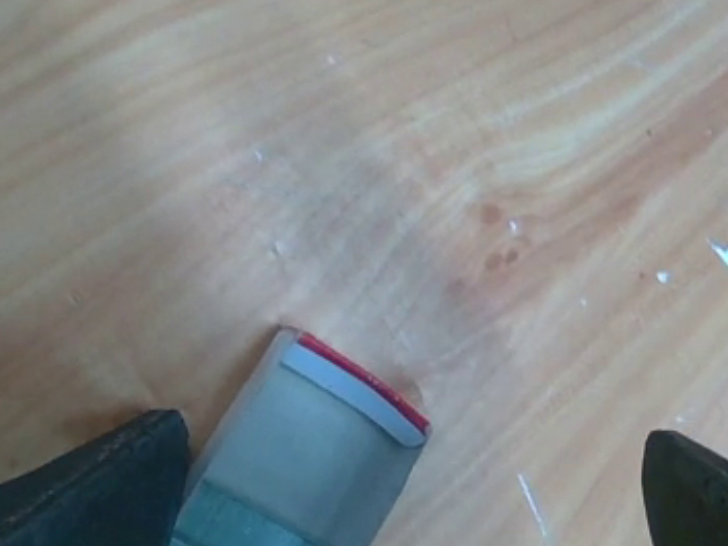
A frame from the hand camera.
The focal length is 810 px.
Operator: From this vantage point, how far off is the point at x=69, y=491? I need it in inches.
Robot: I'd estimate 4.1 inches.
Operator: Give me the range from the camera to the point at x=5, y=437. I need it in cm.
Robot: Around 14.1 centimeters.
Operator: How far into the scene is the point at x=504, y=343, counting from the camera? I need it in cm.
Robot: It's roughly 18.8 centimeters from the lens.
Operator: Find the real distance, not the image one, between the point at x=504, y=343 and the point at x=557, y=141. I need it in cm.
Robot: ~5.1 centimeters
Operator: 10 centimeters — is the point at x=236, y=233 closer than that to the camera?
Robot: Nope.
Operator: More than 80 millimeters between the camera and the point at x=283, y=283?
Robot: Yep.
